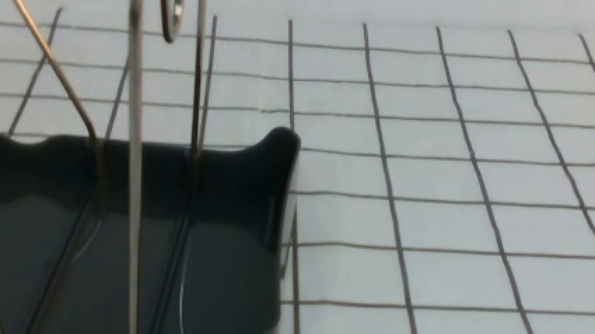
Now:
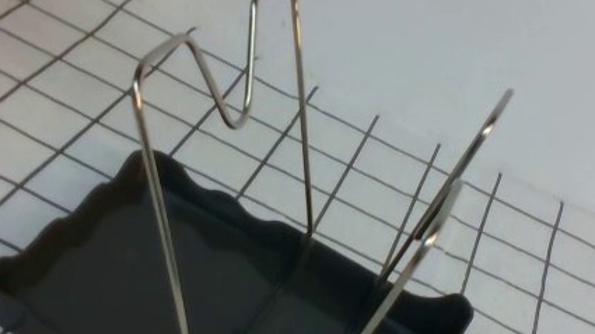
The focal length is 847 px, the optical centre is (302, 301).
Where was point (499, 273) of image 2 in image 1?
[324, 109]
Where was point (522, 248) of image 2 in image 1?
[341, 79]
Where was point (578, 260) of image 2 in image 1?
[403, 70]
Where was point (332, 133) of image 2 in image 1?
[96, 48]
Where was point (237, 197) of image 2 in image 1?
[9, 141]
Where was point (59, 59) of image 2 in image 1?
out of view
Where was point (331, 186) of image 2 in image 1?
[113, 96]
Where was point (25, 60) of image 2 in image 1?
out of view
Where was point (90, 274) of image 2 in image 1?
out of view
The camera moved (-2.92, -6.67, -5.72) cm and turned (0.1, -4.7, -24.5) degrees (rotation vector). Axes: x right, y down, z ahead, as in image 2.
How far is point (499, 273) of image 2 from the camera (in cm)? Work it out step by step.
Match in image 1: (324, 109)
Lens distortion: small
Corrected for the turn = (324, 109) rotated by (-0.1, 4.7, 24.5) degrees = (470, 150)
Disparity in y = 150 − 273 = -123 px
Pixels from centre = 150 − 301 = -151 px
Depth = (focal length × move down − pixels from centre × move ahead) / disparity = (847 × (-6.67) − (-151) × (-5.72)) / (-123) = (-5649.49 − 863.72) / (-123) = -6513.21 / (-123) = 53.0 cm
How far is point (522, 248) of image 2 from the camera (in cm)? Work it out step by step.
Match in image 1: (341, 79)
Lens distortion: small
Corrected for the turn = (341, 79) rotated by (-0.1, 4.7, 24.5) degrees = (499, 129)
Disparity in y = 129 − 248 = -119 px
Pixels from centre = 129 − 301 = -172 px
Depth = (focal length × move down − pixels from centre × move ahead) / disparity = (847 × (-6.67) − (-172) × (-5.72)) / (-119) = (-5649.49 − 983.84) / (-119) = -6633.33 / (-119) = 55.7 cm
